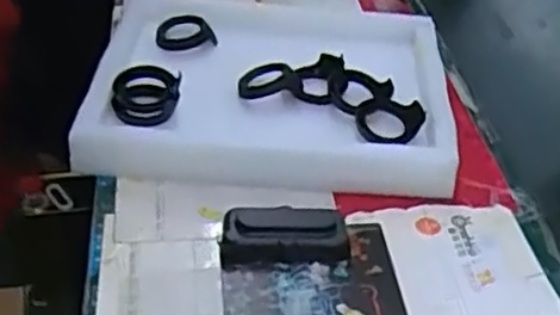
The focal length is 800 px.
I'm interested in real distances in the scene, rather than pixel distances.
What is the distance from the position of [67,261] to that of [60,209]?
0.109 m

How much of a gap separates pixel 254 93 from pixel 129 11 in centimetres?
24.7

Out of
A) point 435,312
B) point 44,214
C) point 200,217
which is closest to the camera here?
point 435,312

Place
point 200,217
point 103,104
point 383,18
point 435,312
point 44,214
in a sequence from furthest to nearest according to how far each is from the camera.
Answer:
point 44,214
point 383,18
point 103,104
point 200,217
point 435,312

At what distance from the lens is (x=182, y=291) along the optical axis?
0.639m

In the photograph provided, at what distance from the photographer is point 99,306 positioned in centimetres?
63.0

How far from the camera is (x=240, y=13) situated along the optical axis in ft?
3.208

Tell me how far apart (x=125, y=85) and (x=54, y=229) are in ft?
2.626

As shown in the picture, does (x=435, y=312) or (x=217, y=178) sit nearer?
(x=435, y=312)

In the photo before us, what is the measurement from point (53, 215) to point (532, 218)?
1.027 meters

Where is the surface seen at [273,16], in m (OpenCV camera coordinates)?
(-0.008, -0.170, 0.973)

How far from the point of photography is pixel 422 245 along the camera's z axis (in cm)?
69.7

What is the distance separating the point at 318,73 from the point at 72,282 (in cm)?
89.8

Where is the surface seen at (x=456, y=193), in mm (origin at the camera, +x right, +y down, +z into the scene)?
(166, 34, 742)

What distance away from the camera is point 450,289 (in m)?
0.647

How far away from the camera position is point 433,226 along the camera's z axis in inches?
28.10

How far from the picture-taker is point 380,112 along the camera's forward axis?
81.0 centimetres

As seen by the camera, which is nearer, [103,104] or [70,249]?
[103,104]

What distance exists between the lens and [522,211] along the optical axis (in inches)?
29.07

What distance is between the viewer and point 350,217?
2.355ft

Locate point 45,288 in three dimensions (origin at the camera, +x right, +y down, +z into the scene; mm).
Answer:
(-462, 258, 1589)

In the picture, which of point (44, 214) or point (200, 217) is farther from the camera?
point (44, 214)

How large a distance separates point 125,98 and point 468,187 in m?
0.347
